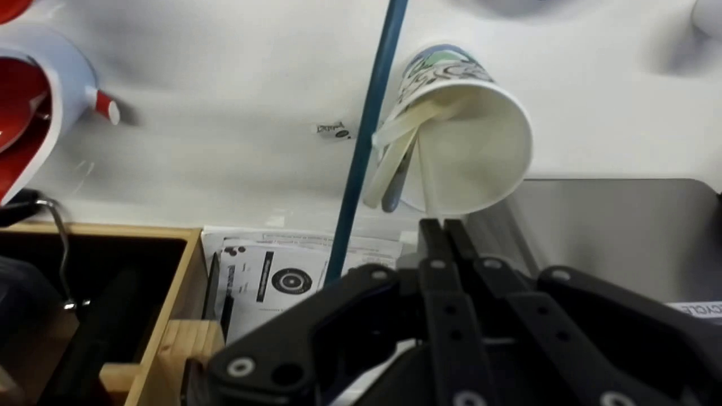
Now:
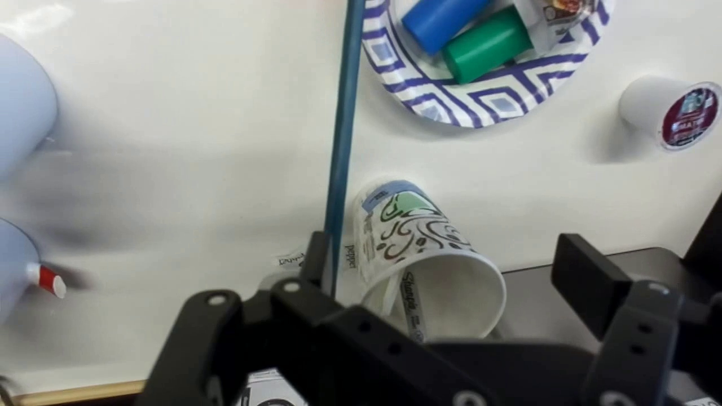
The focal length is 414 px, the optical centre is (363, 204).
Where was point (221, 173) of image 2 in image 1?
[274, 22]
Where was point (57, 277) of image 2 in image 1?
[113, 103]
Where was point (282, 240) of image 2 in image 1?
[323, 106]
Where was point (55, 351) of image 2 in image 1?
[103, 184]
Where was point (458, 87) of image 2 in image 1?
out of view
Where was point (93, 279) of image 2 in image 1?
[143, 117]
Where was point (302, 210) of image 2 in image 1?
[347, 77]
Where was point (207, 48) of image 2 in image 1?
out of view
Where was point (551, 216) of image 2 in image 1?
[593, 126]
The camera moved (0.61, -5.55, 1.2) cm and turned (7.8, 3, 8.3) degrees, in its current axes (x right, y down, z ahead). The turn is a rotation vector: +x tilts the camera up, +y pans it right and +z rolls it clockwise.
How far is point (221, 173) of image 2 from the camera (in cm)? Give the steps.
In image 1: (274, 22)
Lens distortion: small
Corrected for the turn = (274, 22) rotated by (-7.8, -3, -8.3) degrees = (235, 99)
Disparity in y = 99 - 173 = -74 px
Pixels from centre = 99 - 204 = -105 px
Depth = (focal length * move down - pixels from centre * move ahead) / disparity = (414 * (-5.55) - (-105) * 1.2) / (-74) = (-2297.7 - (-126)) / (-74) = -2171.7 / (-74) = 29.3 cm
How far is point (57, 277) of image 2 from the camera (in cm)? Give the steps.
In image 1: (113, 103)
Lens distortion: small
Corrected for the turn = (113, 103) rotated by (-7.8, -3, -8.3) degrees = (79, 197)
Disparity in y = 197 - 277 = -80 px
Pixels from centre = 197 - 204 = -7 px
Depth = (focal length * move down - pixels from centre * move ahead) / disparity = (414 * (-5.55) - (-7) * 1.2) / (-80) = (-2297.7 - (-8.4)) / (-80) = -2289.3 / (-80) = 28.6 cm
